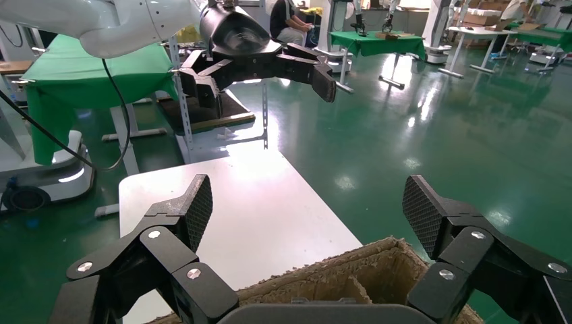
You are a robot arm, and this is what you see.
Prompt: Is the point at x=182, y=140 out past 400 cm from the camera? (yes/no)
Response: No

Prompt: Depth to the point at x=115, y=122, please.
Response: 143.6 cm

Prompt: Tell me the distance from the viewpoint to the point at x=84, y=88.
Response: 124.8 cm

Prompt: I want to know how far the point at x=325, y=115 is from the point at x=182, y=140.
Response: 162.6 cm

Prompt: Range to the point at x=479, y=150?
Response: 270.4 cm

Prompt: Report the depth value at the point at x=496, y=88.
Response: 426.2 cm

